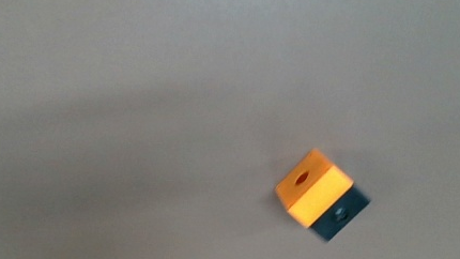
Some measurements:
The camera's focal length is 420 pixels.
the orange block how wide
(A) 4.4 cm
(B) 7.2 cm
B
